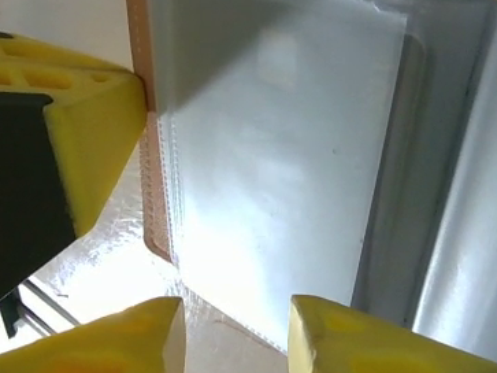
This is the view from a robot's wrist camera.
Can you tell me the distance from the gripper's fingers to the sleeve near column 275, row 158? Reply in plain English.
From the fingertips, the distance to the sleeve near column 275, row 158 comes to 1.4 in.
